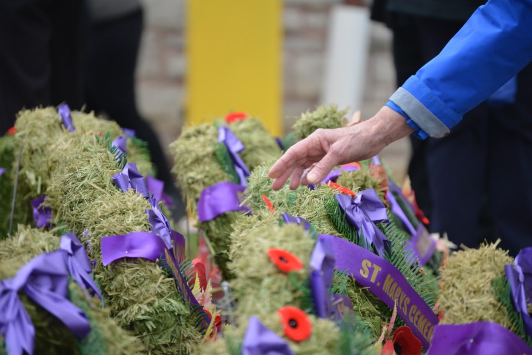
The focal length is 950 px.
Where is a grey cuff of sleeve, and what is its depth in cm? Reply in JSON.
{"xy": [419, 113], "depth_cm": 136.2}
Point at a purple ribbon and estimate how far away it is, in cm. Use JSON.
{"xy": [385, 285], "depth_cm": 129.7}
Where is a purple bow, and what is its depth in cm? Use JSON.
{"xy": [322, 277], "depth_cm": 111.8}
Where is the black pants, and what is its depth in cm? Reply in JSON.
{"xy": [120, 84], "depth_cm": 273.4}
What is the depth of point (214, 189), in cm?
156.6
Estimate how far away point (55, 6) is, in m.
2.291
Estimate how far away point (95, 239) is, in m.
1.276
